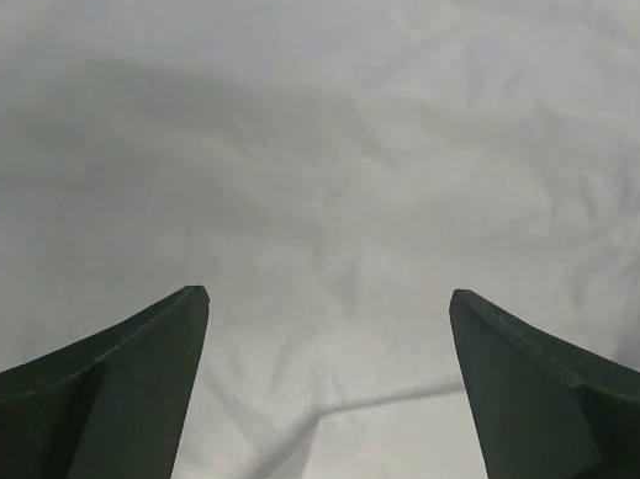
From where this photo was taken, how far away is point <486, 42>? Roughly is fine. 27 centimeters
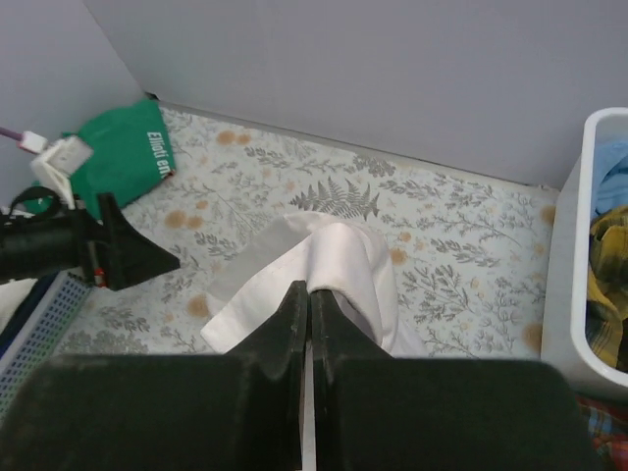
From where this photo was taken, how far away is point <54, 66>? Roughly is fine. 71 centimeters
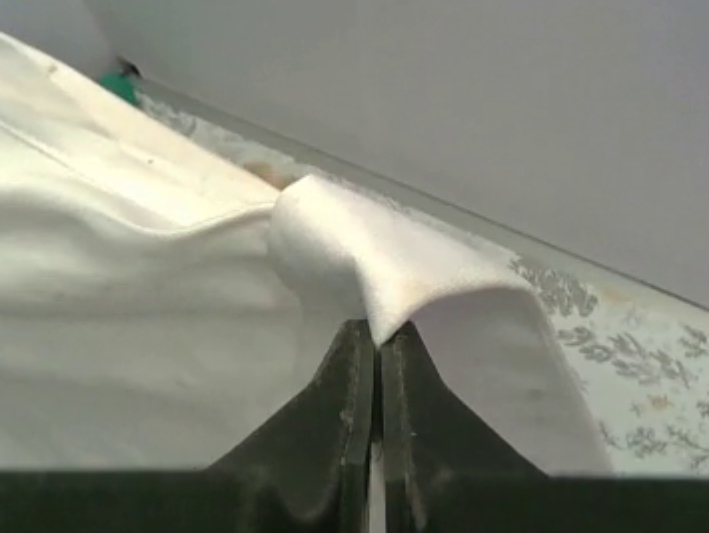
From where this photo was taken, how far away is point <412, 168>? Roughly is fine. 73 centimeters
